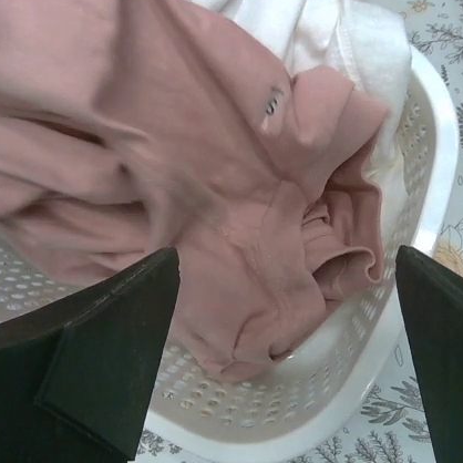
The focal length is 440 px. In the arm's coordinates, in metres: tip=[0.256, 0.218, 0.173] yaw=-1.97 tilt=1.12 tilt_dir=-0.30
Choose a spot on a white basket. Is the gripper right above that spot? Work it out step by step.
White basket: at (269, 419)
Where the gripper would land: (327, 279)
Error right in the picture ≈ -0.030 m
Error up in the picture ≈ -0.075 m
Picture right, in the arm's axes = (cos(yaw), sin(yaw)) = (cos(-1.97), sin(-1.97)) = (-0.389, -0.921)
Picture up, in the arm's axes = (-sin(yaw), cos(yaw)) = (0.921, -0.389)
Move = error right × picture right + error up × picture up = -0.030 × (-0.389, -0.921) + (-0.075) × (0.921, -0.389) = (-0.057, 0.057) m
New position = tip + move = (0.256, 0.218) + (-0.057, 0.057) = (0.199, 0.275) m
Distance to move = √((-0.057)² + 0.057²) = 0.081 m
Lined up (within 0.02 m)? 0.081 ≥ 0.02, so no
